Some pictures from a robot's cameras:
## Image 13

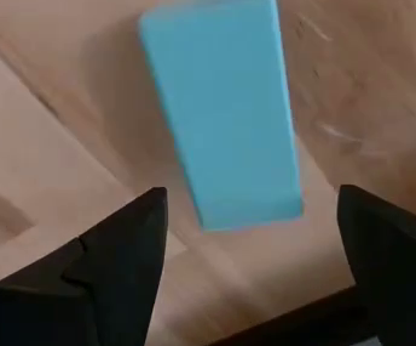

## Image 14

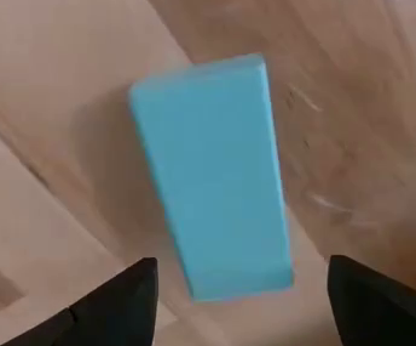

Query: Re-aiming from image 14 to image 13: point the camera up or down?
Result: down
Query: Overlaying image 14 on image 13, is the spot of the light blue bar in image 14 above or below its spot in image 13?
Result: below
